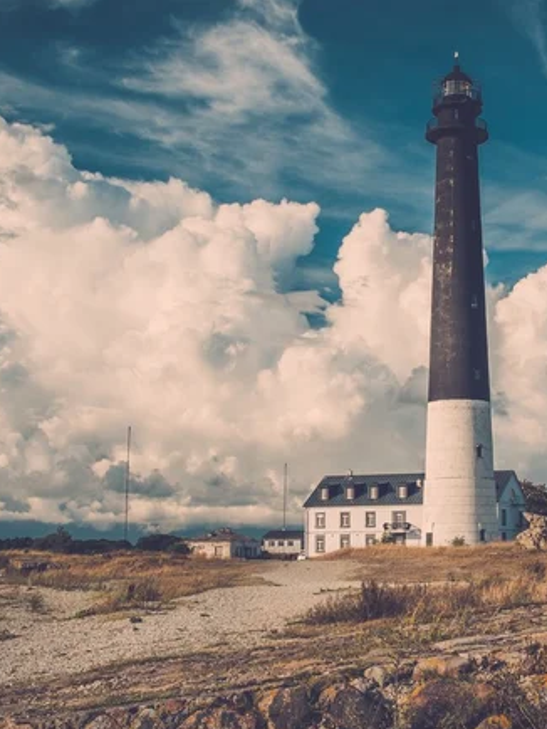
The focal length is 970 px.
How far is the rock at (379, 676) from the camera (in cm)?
1021.1
